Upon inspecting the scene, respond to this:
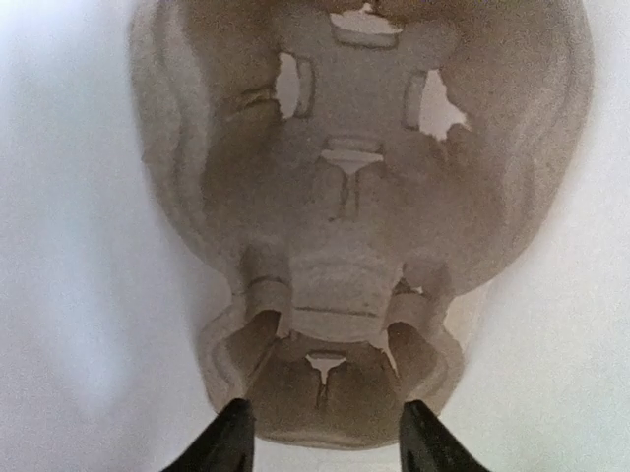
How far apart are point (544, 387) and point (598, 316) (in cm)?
6.7

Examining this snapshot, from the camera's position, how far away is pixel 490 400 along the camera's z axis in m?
0.194

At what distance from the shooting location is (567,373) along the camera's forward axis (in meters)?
0.192

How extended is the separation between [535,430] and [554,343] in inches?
3.76

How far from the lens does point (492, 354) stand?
0.589 feet

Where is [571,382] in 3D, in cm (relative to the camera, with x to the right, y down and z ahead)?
(19.5, 10.7, 19.6)

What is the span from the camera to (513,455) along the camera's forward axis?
218 millimetres

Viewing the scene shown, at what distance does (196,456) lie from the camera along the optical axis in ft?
0.200

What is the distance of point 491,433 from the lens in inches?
8.10

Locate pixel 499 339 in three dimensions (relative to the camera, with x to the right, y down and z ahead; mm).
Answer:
(106, 57, 176)

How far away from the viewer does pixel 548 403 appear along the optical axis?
0.201 metres

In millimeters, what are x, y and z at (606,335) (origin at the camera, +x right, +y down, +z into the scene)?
(214, 68, 181)

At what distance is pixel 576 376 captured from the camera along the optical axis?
0.194m

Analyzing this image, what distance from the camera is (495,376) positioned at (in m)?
0.186
